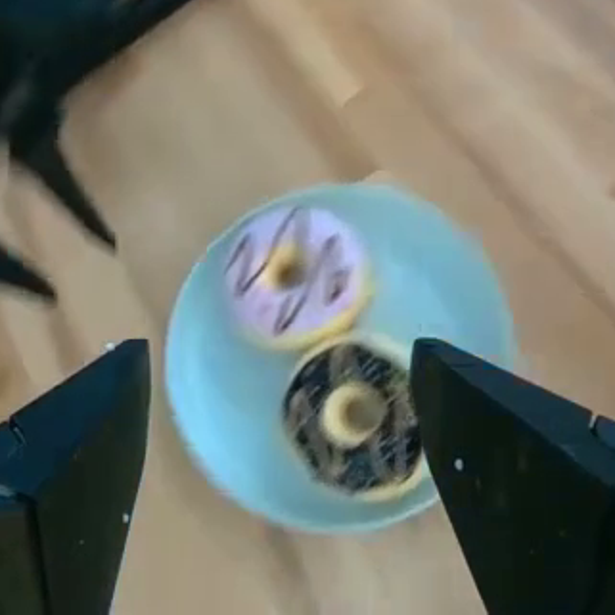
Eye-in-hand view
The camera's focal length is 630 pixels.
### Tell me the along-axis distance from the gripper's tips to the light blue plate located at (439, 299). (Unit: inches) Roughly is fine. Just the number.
8

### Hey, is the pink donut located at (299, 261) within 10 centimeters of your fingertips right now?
No

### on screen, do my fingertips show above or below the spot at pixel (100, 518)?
Above

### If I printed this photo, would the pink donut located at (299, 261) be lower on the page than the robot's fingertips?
No

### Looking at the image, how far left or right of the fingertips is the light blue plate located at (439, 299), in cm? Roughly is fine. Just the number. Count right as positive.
+10

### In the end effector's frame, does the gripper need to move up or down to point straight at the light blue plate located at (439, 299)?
down

